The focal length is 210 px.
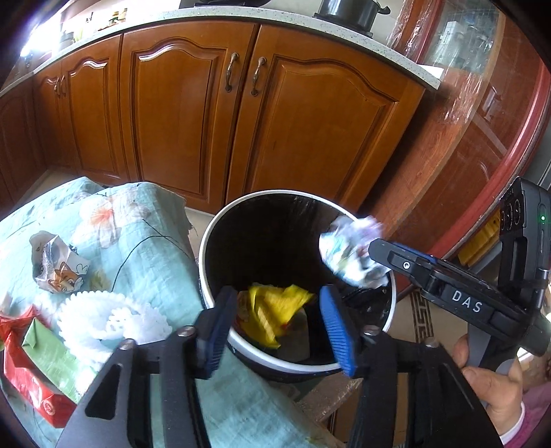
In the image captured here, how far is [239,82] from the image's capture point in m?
0.44

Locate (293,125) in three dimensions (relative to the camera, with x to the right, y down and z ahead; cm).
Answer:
(4.2, -29.7, 52.3)

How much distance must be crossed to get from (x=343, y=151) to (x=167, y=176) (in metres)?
0.61

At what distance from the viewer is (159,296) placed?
0.15 metres

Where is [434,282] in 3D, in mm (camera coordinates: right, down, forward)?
(94, 28, 101)

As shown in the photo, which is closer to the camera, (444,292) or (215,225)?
(444,292)

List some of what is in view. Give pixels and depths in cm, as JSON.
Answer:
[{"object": "bin", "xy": [220, 237], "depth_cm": 20.8}]

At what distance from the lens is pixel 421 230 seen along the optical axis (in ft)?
1.48

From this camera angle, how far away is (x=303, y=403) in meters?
0.33

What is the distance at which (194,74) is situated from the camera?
1.393 feet

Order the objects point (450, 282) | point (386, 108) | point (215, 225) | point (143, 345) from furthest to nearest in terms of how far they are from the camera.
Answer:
point (386, 108) > point (215, 225) > point (450, 282) > point (143, 345)

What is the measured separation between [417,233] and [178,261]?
0.54 meters

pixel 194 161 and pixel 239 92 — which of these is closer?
pixel 239 92

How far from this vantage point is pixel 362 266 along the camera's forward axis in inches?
7.31

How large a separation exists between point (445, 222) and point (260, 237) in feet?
1.27

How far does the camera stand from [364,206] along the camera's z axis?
768 millimetres

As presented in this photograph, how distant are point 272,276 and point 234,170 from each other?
1.434 feet

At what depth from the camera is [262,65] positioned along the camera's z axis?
402 millimetres
